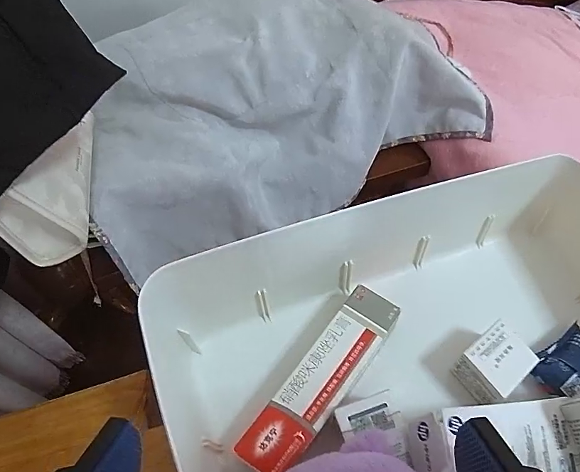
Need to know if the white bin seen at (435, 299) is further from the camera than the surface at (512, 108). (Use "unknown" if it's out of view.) Nope.
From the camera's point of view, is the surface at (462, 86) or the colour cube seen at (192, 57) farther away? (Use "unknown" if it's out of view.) unknown
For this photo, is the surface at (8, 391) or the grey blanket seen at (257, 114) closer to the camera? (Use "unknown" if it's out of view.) The grey blanket seen at (257, 114).
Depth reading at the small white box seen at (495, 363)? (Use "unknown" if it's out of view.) 0.233 m.
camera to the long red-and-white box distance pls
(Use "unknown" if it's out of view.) 0.235 m.
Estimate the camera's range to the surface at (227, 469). 0.218 m.
